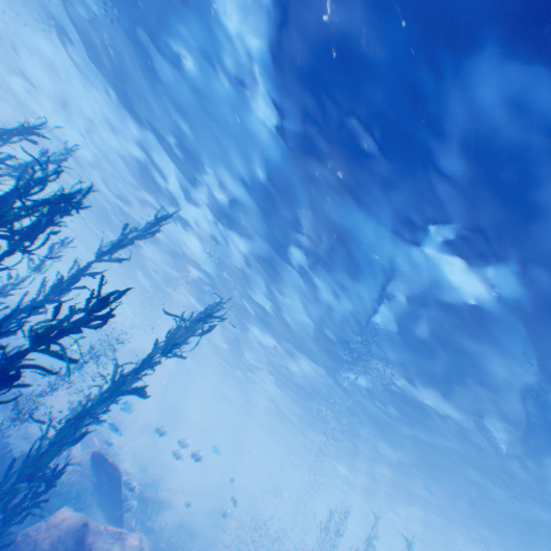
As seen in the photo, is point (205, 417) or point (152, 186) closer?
point (152, 186)

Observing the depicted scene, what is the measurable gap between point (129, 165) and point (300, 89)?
42.7ft

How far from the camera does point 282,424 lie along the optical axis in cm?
3827

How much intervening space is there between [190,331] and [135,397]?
3328 cm

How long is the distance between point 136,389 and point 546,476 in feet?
56.5

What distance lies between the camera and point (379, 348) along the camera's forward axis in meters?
15.4

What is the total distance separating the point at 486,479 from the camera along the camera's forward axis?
56.1 feet

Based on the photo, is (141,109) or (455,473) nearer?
(141,109)

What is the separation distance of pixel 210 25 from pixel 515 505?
25646mm

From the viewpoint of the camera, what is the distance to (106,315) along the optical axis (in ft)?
19.9

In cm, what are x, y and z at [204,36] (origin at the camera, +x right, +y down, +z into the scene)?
(-210, -715, 1039)

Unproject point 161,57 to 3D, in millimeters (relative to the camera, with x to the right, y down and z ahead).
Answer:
(-3930, -7570, 12099)

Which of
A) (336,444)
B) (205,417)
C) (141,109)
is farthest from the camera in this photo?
(205,417)

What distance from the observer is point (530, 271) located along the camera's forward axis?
853 cm

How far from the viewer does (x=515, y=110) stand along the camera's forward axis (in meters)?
6.68

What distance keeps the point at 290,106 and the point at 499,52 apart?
539 cm

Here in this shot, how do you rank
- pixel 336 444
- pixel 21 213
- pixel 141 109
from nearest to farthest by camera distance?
pixel 21 213 → pixel 141 109 → pixel 336 444

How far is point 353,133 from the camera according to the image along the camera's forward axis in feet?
30.4

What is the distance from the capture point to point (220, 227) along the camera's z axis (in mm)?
17307

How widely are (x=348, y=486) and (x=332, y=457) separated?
827 cm

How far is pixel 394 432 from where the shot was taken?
20566 mm

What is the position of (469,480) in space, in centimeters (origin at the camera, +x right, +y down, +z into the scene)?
(1128, 1194, 1846)

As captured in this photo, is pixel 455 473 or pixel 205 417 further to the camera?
pixel 205 417
